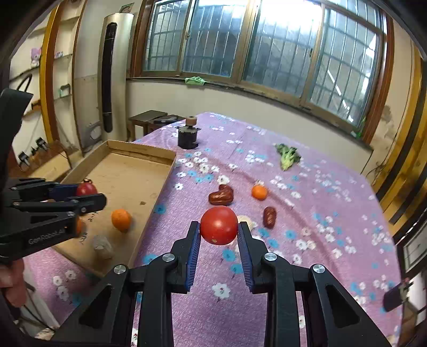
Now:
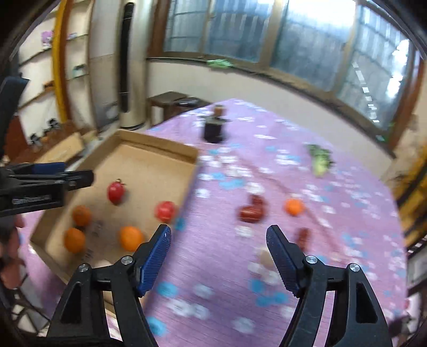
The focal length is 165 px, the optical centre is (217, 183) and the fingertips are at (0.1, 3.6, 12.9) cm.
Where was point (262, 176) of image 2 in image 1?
[231, 171]
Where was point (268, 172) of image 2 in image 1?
[237, 167]
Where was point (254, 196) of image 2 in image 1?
[223, 185]
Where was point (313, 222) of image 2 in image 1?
[280, 204]
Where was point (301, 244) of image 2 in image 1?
[268, 220]
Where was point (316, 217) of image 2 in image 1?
[282, 199]
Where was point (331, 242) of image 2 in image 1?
[300, 221]
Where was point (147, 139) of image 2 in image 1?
[132, 146]
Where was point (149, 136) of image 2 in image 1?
[134, 144]
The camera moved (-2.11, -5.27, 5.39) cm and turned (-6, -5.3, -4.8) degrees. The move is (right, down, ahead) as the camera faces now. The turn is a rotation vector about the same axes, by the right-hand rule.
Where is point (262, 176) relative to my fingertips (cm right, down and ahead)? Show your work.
In image 1: (231, 171)
Lens distortion: small
Corrected for the turn = (231, 171) rotated by (6, 5.3, 4.8) degrees = (249, 155)
Disparity in y = 155 - 176 = -21 px
Pixels from centre = 155 - 183 = -28 px
Depth = (focal length * move down - pixels from centre * move ahead) / disparity = (165 * (-5.27) - (-28) * 5.39) / (-21) = (-869.55 - (-150.92)) / (-21) = -718.63 / (-21) = 34.2 cm
Right of the camera ≈ 9.5 cm
Down from the camera ≈ -1.6 cm
Offset = (right, down, depth) - fingertips = (9.5, -1.6, 34.2) - (0.1, 3.6, 12.9) = (9.4, -5.2, 21.3) cm
If I closed now, would that point be between the fingertips? no
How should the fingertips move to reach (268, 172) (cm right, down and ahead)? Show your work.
In image 1: (237, 167)
Lens distortion: small
Corrected for the turn = (237, 167) rotated by (6, 5.3, 4.8) degrees = (255, 151)
Disparity in y = 151 - 172 = -21 px
Pixels from centre = 151 - 183 = -32 px
Depth = (focal length * move down - pixels from centre * move ahead) / disparity = (165 * (-5.27) - (-32) * 5.39) / (-21) = (-869.55 - (-172.48)) / (-21) = -697.07 / (-21) = 33.2 cm
Right of the camera ≈ 10.6 cm
Down from the camera ≈ -2.4 cm
Offset = (right, down, depth) - fingertips = (10.6, -2.4, 33.2) - (0.1, 3.6, 12.9) = (10.5, -6.0, 20.3) cm
If I closed now, would that point be between the fingertips? no
